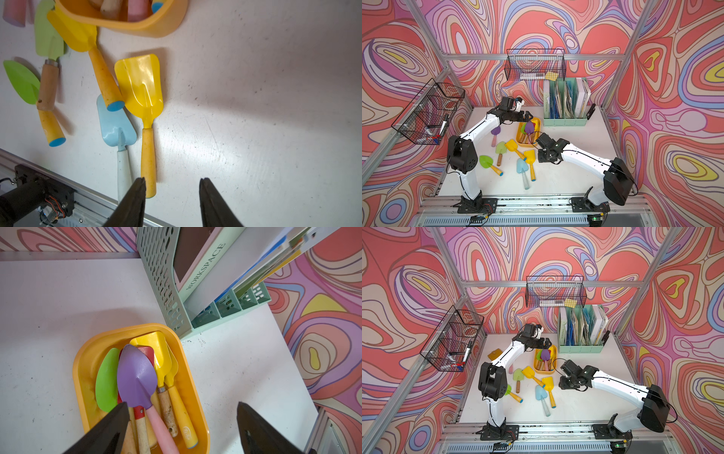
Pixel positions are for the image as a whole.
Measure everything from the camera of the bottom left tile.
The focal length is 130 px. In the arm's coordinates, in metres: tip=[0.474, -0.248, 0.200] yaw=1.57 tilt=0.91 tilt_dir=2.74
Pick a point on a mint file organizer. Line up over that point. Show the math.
Mint file organizer: pixel (166, 286)
Going straight down, the gripper lands at: (143, 396)
Error right in the image ≈ 0.020 m
Error up in the image ≈ 0.199 m
Image right, in the arm's axes = (cos(yaw), sin(yaw)) = (cos(1.57), sin(1.57)) = (0.001, 1.000)
Image up, in the arm's axes = (-sin(yaw), cos(yaw)) = (-1.000, 0.001)
Move = error right · image right + error up · image up = 0.020 · (0.001, 1.000) + 0.199 · (-1.000, 0.001) = (-0.199, 0.020) m
Target = tip + move = (0.474, -0.248) + (-0.199, 0.020) = (0.275, -0.228) m
Length of the move = √((-0.199)² + 0.020²) = 0.200 m
Lined up to begin with (within 0.02 m)? 0.200 ≥ 0.02, so no
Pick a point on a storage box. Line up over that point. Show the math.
Storage box: pixel (78, 368)
Going straight down, the gripper lands at: (143, 396)
Error right in the image ≈ -0.094 m
Error up in the image ≈ 0.038 m
Image right, in the arm's axes = (cos(yaw), sin(yaw)) = (cos(1.57), sin(1.57)) = (0.001, 1.000)
Image up, in the arm's axes = (-sin(yaw), cos(yaw)) = (-1.000, 0.001)
Move = error right · image right + error up · image up = -0.094 · (0.001, 1.000) + 0.038 · (-1.000, 0.001) = (-0.038, -0.094) m
Target = tip + move = (0.474, -0.248) + (-0.038, -0.094) = (0.436, -0.342) m
Length of the move = √((-0.038)² + (-0.094)²) = 0.101 m
Lined up to begin with (within 0.02 m)? 0.101 ≥ 0.02, so no
